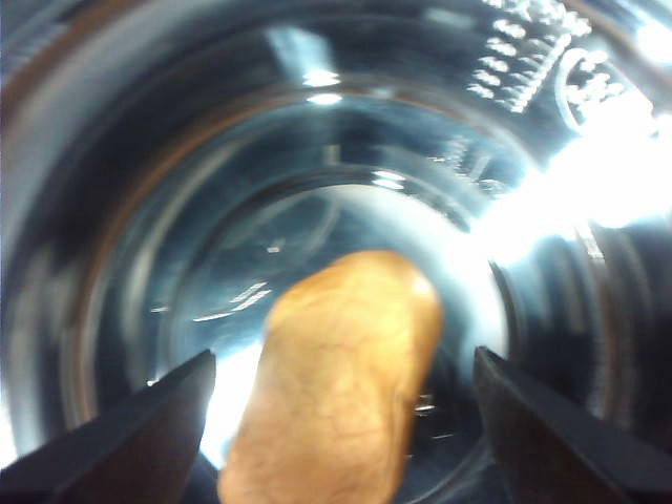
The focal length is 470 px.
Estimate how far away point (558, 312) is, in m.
0.166
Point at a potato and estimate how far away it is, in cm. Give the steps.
Pixel: (322, 438)
Edge pixels: (260, 365), (414, 405)
Apparent size = √((414 − 260)² + (405 − 365)²) = 159 px
True size ≈ 4.1 cm
Distance from the camera = focal length × true size ÷ apparent size = 470 × 4.1 ÷ 159 = 12.1 cm
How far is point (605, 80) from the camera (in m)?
0.114
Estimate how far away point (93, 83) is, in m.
0.138
